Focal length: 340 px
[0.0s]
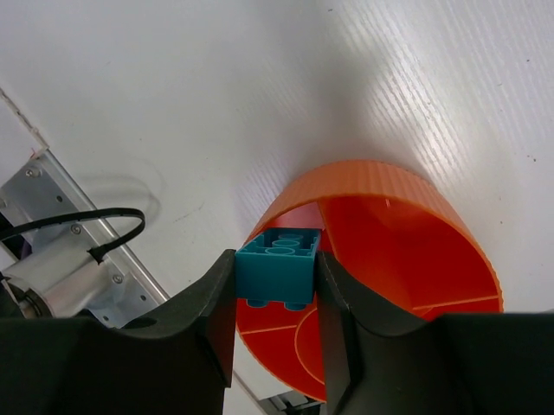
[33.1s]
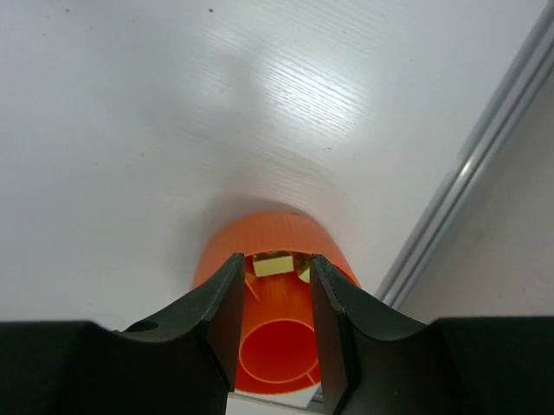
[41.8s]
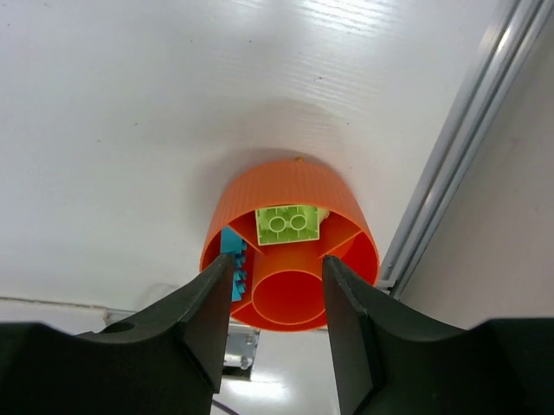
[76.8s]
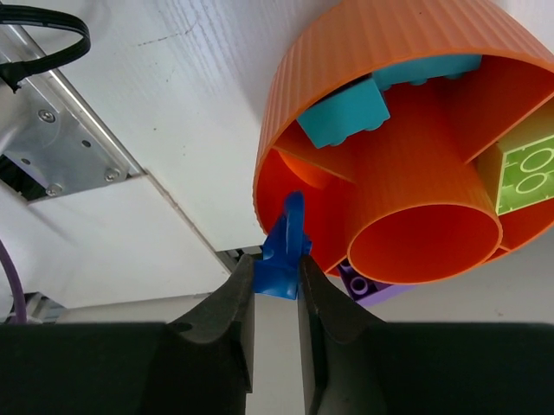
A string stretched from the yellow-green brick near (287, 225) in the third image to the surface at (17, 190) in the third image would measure 28.5 cm.
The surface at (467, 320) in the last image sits 31.7 cm from the camera.
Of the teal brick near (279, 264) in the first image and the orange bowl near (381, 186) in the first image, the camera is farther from the orange bowl.
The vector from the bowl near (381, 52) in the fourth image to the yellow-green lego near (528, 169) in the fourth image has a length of 8.5 cm.
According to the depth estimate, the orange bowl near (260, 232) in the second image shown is 26.7 cm from the camera.
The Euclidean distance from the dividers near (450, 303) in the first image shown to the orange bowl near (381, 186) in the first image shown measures 7.9 cm.
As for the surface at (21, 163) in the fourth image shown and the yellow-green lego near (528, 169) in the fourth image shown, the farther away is the surface at (21, 163) in the fourth image shown.
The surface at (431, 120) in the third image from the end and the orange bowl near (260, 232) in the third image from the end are 19.1 cm apart.
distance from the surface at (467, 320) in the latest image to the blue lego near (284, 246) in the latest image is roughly 25.9 cm
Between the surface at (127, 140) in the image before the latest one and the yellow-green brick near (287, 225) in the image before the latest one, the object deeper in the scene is the surface at (127, 140) in the image before the latest one.
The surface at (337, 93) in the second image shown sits 29.7 cm from the camera.
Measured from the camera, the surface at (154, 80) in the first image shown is 25.6 cm away.
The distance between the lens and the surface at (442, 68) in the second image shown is 29.8 cm.
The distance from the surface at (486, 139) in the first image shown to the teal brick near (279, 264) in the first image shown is 18.2 cm.
